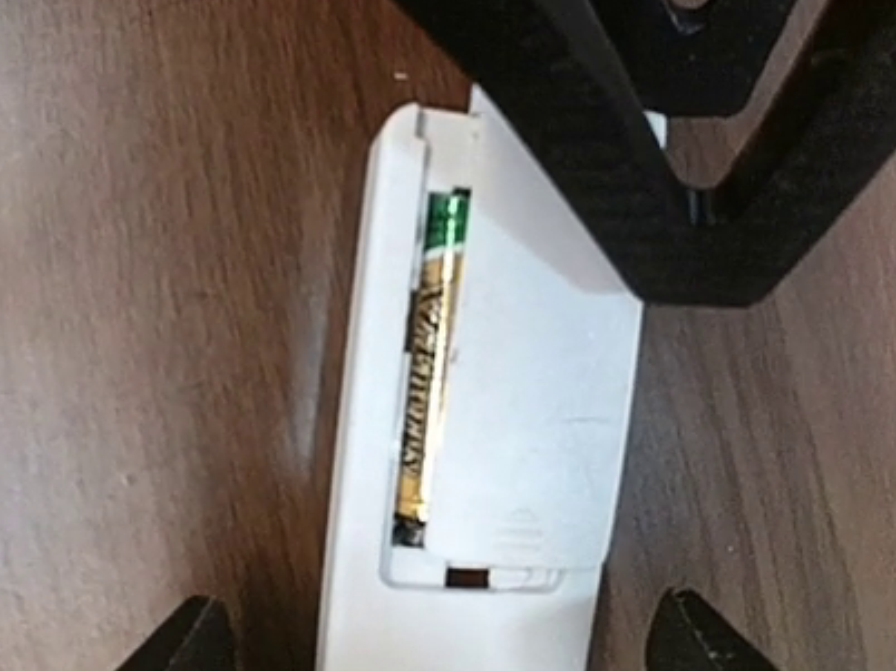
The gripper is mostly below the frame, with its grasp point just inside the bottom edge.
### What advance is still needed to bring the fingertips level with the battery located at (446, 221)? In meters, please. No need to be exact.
About 0.02 m.

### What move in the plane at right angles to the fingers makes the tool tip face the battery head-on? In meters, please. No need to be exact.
Right by 0.00 m, up by 0.05 m.

